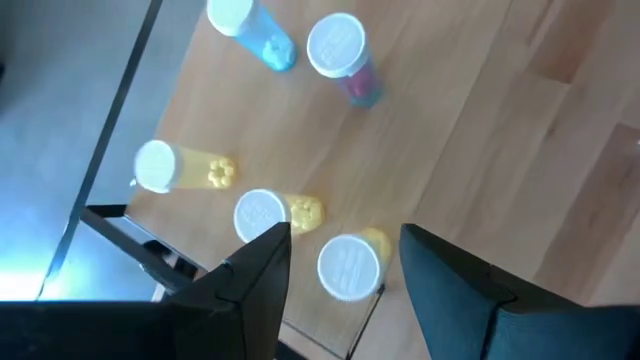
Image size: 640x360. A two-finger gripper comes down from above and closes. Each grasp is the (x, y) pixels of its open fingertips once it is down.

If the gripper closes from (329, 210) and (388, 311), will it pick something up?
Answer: Yes

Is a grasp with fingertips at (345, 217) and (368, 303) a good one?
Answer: Yes

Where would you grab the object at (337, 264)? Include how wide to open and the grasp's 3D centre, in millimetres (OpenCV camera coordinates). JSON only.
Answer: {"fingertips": [[331, 224], [388, 295]], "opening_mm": 62, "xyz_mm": [26, 53, 226]}

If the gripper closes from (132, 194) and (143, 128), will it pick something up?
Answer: No

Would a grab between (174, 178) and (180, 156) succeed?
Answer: No

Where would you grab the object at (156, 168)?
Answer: [[166, 202], [176, 132]]

